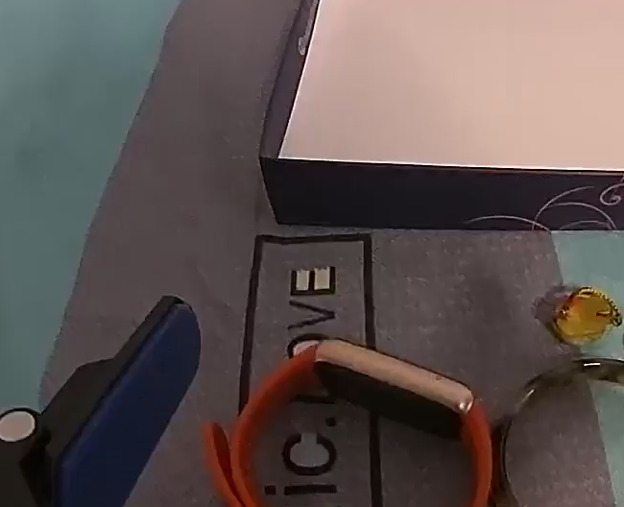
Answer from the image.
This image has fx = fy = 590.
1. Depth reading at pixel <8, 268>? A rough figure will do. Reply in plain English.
From the lens, pixel <8, 268> is about 21 cm away.
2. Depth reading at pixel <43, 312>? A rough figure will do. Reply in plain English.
From the lens, pixel <43, 312> is about 20 cm away.
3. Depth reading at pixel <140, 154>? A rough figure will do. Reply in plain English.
From the lens, pixel <140, 154> is about 24 cm away.
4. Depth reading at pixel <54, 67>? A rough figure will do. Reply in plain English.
From the lens, pixel <54, 67> is about 29 cm away.
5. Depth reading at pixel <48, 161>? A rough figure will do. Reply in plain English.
From the lens, pixel <48, 161> is about 24 cm away.
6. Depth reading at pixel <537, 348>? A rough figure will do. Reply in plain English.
From the lens, pixel <537, 348> is about 17 cm away.
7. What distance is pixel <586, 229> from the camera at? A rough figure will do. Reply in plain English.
The range from the camera to pixel <586, 229> is 19 cm.
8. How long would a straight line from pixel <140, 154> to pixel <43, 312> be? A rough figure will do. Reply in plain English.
Pixel <140, 154> and pixel <43, 312> are 8 cm apart.
